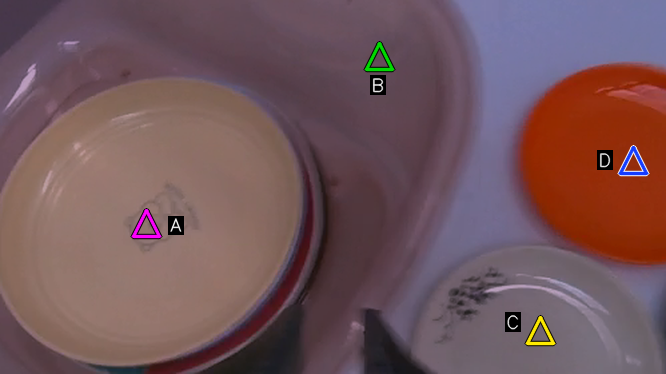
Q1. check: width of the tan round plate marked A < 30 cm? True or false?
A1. True.

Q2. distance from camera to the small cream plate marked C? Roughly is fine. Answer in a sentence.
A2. The depth at the small cream plate marked C is 34 cm.

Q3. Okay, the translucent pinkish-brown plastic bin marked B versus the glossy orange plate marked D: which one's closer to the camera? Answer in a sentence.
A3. In this photo, of the translucent pinkish-brown plastic bin marked B and the glossy orange plate marked D, the one closer to the camera is the translucent pinkish-brown plastic bin.

